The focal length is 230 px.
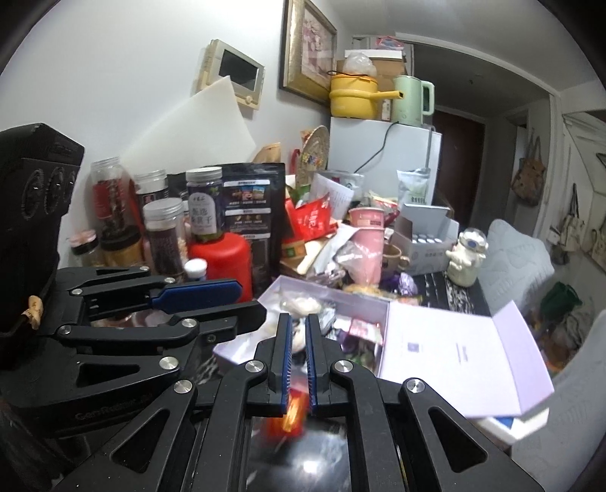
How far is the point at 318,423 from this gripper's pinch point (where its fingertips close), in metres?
0.223

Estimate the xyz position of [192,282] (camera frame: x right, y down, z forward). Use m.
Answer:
(-0.065, 0.015, 0.134)

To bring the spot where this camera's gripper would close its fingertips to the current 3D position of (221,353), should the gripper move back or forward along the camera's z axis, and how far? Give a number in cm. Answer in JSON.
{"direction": "forward", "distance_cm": 15.9}

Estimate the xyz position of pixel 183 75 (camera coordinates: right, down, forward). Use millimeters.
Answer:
(-256, -407, 353)

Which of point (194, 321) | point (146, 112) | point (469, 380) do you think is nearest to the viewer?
point (194, 321)

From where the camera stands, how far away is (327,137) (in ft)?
2.389

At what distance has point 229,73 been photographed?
43.6 centimetres

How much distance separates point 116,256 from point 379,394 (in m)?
0.425

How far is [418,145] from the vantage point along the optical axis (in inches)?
32.26

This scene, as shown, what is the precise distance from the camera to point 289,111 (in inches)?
30.37

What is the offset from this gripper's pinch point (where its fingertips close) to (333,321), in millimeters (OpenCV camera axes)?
(58, 70, 249)

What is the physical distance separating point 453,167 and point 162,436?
4035mm

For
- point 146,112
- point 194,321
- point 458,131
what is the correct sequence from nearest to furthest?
point 194,321
point 146,112
point 458,131

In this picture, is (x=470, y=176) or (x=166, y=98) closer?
(x=166, y=98)

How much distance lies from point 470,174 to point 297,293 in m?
3.805

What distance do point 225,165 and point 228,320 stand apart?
0.366 metres

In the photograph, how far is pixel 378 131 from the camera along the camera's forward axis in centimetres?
86.8

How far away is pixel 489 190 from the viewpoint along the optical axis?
243.3 cm

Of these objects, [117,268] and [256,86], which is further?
[256,86]

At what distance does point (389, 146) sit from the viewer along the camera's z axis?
0.876 m

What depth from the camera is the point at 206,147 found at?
0.475 meters

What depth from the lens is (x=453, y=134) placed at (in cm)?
264.6

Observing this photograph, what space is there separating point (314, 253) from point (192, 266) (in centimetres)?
27.2

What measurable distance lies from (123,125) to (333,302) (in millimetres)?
538

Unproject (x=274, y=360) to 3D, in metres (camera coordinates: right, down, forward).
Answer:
(-0.009, 0.039, 0.082)

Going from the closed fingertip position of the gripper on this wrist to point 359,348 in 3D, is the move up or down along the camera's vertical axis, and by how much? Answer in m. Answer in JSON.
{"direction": "down", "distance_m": 0.102}

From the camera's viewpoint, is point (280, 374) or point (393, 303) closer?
point (280, 374)
